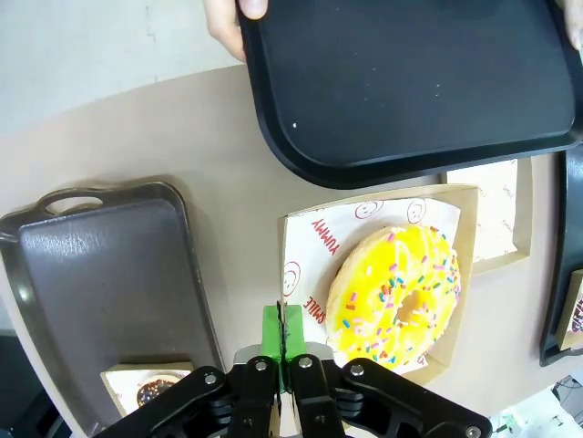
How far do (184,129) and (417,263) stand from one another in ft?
0.88

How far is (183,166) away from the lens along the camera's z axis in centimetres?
33.2

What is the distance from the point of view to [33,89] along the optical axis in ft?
3.41

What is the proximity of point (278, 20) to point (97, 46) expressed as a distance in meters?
1.29

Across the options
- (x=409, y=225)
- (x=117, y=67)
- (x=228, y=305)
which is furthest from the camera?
(x=117, y=67)

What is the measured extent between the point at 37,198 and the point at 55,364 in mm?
245

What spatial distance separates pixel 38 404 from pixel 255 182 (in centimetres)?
122.4

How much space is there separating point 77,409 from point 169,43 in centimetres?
119.0

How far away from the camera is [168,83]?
312 millimetres

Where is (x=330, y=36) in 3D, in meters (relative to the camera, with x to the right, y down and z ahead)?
(0.025, -0.119, 0.188)

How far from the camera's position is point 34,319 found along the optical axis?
0.35 m

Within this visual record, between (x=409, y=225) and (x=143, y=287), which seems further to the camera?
(x=143, y=287)

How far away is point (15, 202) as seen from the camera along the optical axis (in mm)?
326

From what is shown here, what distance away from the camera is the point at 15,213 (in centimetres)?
30.9

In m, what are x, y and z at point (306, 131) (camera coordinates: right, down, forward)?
(0.010, -0.057, 0.202)

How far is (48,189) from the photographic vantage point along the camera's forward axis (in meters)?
0.33

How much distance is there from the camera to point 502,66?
0.679 ft

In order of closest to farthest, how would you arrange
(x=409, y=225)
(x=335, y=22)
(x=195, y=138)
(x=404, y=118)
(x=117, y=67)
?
(x=409, y=225)
(x=335, y=22)
(x=404, y=118)
(x=195, y=138)
(x=117, y=67)

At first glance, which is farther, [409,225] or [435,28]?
[435,28]

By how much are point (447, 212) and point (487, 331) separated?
340mm

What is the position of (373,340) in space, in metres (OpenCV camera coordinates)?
(0.043, 0.061, 0.162)

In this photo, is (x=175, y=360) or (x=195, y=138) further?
(x=175, y=360)

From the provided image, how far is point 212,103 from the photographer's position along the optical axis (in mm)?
320
